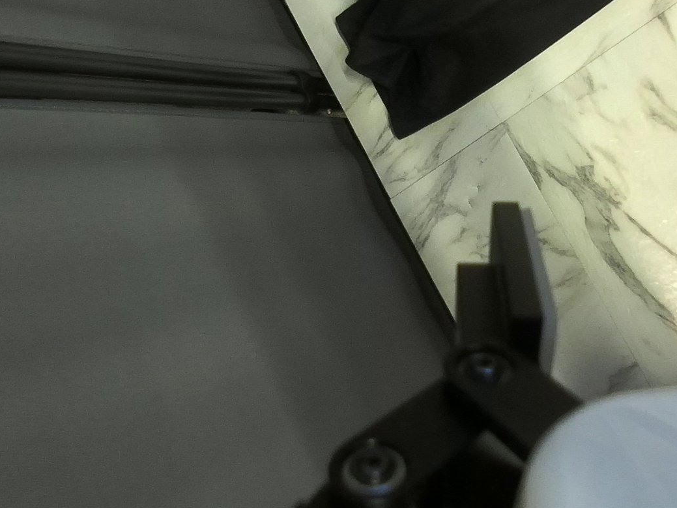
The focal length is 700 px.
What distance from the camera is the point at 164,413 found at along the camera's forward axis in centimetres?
50.0

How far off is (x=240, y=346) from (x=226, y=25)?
1.205ft

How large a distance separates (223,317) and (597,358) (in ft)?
1.17

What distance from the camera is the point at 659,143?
0.60 meters

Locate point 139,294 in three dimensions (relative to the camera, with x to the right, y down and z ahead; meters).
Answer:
(-0.142, 0.029, 0.533)

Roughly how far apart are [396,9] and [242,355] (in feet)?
1.24

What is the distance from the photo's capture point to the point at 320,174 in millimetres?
760

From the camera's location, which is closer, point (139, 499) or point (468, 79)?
point (139, 499)

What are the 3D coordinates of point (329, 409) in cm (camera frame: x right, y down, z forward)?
(-0.6, 13.1, 60.7)

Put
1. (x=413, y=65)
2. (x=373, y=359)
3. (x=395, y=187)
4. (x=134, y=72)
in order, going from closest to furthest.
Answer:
(x=134, y=72) < (x=373, y=359) < (x=413, y=65) < (x=395, y=187)

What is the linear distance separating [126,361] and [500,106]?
420 mm

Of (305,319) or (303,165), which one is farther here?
(303,165)

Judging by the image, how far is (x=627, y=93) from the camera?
24.22 inches

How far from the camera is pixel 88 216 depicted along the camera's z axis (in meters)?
0.54

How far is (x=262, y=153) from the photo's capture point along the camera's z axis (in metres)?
0.71

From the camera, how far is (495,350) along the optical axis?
0.10 m

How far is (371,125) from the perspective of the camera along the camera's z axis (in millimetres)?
781

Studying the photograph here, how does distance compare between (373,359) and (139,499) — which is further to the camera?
(373,359)

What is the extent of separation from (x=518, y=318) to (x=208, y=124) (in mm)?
604

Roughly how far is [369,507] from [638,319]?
615 mm

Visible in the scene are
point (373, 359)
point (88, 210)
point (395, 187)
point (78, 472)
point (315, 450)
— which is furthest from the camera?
point (395, 187)

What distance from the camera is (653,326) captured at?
62.9 centimetres

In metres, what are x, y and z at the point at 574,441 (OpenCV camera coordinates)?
(0.024, 0.019, 0.071)
